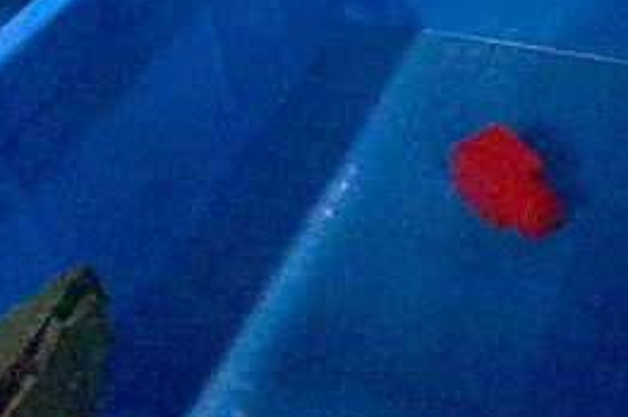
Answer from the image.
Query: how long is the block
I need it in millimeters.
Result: 64 mm
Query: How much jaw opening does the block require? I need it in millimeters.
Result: 44 mm
